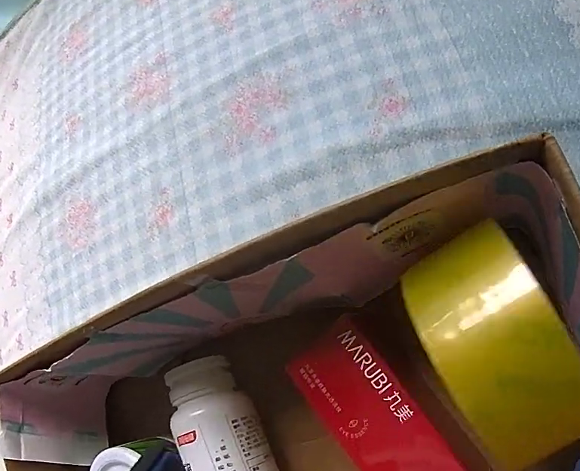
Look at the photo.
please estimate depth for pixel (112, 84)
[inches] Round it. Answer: 15
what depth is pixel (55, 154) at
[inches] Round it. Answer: 15
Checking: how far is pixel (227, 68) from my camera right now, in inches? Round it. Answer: 12
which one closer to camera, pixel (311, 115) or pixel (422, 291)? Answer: pixel (422, 291)
